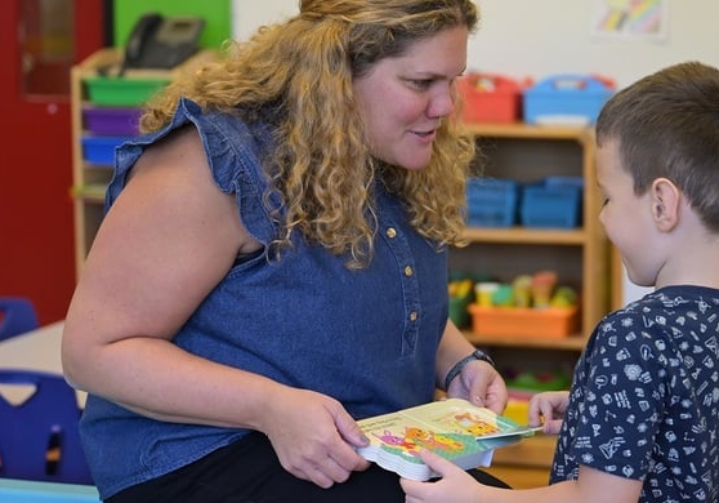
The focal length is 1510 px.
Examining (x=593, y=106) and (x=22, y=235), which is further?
(x=22, y=235)

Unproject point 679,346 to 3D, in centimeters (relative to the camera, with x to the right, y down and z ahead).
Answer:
(34, 10, 159)

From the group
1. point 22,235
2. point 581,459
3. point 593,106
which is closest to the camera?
point 581,459

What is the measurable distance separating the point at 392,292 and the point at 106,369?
0.38 metres

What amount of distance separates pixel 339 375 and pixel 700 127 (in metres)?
0.54

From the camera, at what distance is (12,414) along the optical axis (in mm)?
2851

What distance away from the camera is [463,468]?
1.79 m

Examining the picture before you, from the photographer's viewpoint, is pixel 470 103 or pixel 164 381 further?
pixel 470 103

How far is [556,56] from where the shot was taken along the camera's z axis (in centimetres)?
479

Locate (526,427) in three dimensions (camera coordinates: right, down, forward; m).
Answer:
(0.21, 0.22, 1.87)

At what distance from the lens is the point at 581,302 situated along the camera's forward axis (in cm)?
485

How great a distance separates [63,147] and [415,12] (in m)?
3.88

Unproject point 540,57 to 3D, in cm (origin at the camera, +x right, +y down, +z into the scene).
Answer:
(58, -62, 481)

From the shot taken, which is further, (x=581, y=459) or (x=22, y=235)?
(x=22, y=235)

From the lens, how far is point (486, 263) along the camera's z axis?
5.11 metres

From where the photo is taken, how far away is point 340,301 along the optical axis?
185cm

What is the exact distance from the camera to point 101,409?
1863 millimetres

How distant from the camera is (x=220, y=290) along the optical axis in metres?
1.82

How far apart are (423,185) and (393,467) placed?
451mm

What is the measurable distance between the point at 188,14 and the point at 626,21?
1490 millimetres

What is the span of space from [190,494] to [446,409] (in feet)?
1.13

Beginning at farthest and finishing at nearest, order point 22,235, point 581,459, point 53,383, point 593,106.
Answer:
point 22,235
point 593,106
point 53,383
point 581,459

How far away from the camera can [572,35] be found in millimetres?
4747
